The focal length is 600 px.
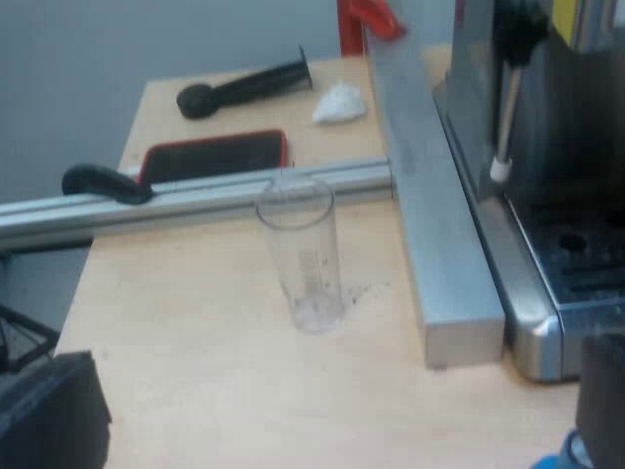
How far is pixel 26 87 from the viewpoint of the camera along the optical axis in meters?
1.153

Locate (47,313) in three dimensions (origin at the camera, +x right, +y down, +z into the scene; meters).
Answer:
(-0.654, 0.195, 1.499)

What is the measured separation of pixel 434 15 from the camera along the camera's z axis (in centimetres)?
78.8

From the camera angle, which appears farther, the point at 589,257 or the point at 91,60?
the point at 91,60

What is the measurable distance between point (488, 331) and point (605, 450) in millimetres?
291

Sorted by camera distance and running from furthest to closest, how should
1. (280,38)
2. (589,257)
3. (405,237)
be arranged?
(280,38) → (405,237) → (589,257)

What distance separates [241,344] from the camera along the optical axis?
454 mm

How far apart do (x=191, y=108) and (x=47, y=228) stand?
0.723 feet

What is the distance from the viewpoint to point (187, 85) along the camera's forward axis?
766mm

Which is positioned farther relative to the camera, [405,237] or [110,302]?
[110,302]

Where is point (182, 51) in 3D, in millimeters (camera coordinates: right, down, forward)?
(-221, -310, 1037)

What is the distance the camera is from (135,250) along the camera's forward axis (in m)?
0.549

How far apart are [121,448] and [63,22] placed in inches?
34.28

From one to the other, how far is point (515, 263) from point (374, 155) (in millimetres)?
237

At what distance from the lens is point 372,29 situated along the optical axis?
0.697m

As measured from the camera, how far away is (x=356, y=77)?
724 mm

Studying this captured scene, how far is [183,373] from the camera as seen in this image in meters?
0.443

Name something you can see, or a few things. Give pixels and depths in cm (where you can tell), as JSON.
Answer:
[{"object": "red clamp", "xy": [367, 17], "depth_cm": 70.1}, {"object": "white crumpled wad", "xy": [339, 101], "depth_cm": 64.9}, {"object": "rounded knob", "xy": [243, 86], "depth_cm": 70.9}, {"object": "red case", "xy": [214, 155], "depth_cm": 61.5}, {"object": "aluminium rail", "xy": [194, 195], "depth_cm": 55.2}, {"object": "clear measuring glass", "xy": [303, 253]}]
